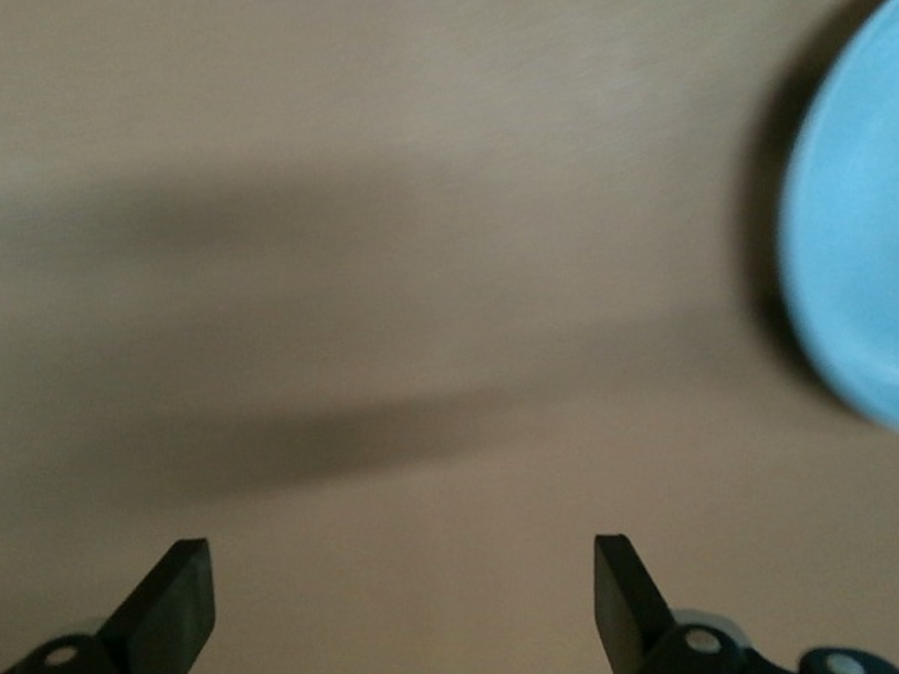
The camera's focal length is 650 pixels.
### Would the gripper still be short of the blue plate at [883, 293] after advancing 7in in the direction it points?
no

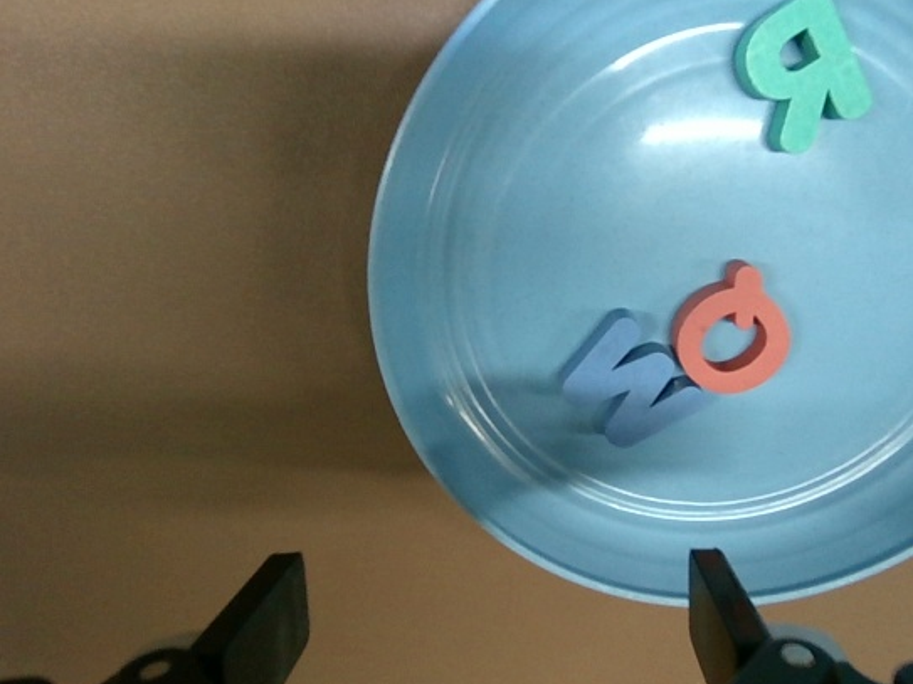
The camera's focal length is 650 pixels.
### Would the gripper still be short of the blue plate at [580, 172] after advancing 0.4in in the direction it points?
yes

